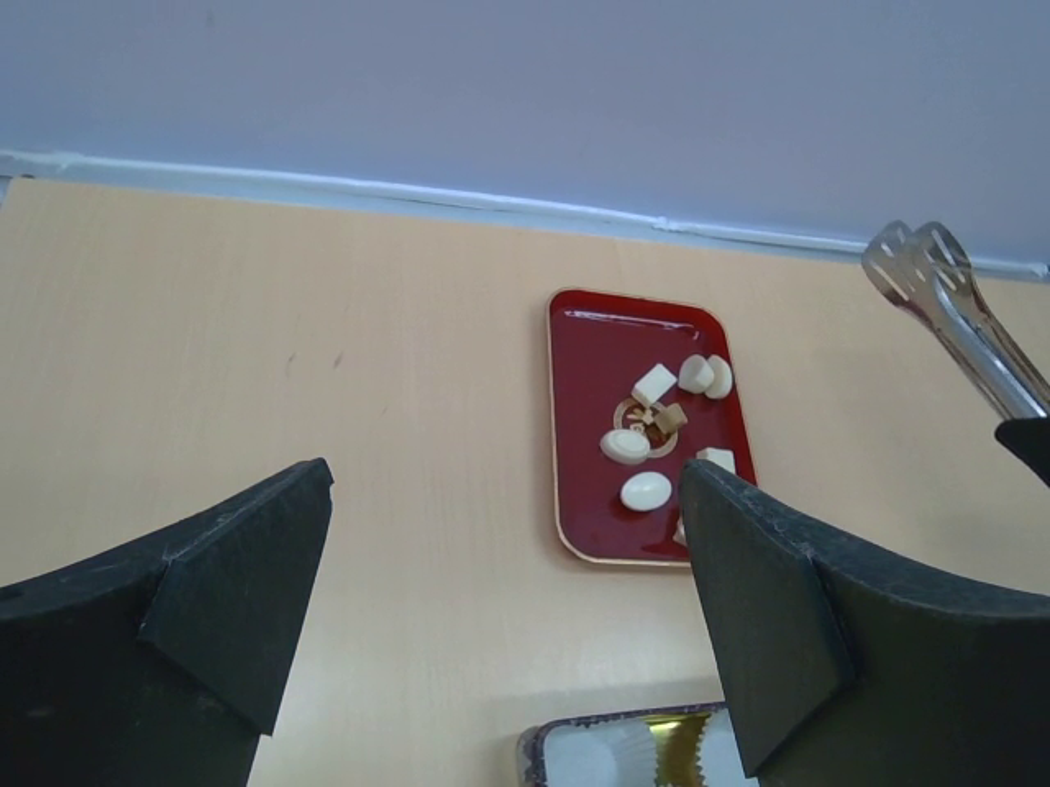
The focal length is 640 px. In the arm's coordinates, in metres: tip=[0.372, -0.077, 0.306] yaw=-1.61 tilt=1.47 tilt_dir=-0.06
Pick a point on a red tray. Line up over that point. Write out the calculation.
Red tray: at (607, 336)
Spot straight below the gripper: (407, 687)
Error right in the image ≈ 0.142 m
Error up in the image ≈ 0.285 m
Image right, in the arm's axes = (cos(yaw), sin(yaw)) = (cos(-1.61), sin(-1.61)) = (-0.039, -0.999)
Image up, in the arm's axes = (-sin(yaw), cos(yaw)) = (0.999, -0.039)
Move = error right * image right + error up * image up = 0.142 * (-0.039, -0.999) + 0.285 * (0.999, -0.039) = (0.279, -0.153) m
New position = tip + move = (0.372, -0.077) + (0.279, -0.153) = (0.651, -0.230) m
Length of the move = sqrt(0.279^2 + (-0.153)^2) = 0.318 m
Already lined up (within 0.02 m)? 0.318 >= 0.02, so no
